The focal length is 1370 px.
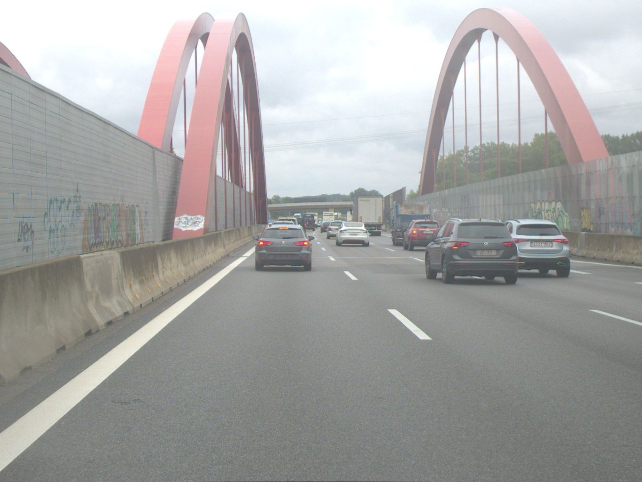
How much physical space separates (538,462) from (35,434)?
3.55 m

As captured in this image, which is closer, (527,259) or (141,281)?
(141,281)

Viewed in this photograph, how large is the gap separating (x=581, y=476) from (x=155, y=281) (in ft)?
57.5

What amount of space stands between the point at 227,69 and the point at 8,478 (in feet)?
231

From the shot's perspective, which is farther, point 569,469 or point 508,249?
point 508,249

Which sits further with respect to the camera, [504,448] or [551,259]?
[551,259]

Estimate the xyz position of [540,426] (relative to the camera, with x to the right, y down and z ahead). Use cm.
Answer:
(165, 138, 1035)

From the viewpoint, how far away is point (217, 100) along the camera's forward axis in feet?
240

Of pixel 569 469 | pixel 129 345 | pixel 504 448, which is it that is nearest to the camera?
pixel 569 469

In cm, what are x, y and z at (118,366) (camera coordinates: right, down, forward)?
(-211, 130, 1431)

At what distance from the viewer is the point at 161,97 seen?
241 ft

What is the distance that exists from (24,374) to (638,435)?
19.1 feet

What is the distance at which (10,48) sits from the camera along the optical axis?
17444mm

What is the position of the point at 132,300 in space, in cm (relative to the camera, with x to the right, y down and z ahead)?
(-294, 92, 2135)

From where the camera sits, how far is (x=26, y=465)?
27.9 feet

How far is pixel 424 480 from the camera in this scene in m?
8.24

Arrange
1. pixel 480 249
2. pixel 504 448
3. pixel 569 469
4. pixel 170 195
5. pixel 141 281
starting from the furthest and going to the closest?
pixel 170 195 > pixel 480 249 > pixel 141 281 > pixel 504 448 > pixel 569 469

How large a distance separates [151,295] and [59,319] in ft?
26.5

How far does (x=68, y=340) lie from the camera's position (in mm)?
15557

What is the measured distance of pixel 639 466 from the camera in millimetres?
8695

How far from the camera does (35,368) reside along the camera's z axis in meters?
13.4

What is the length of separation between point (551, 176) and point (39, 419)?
67.1 m

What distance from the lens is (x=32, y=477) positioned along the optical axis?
8.21 m
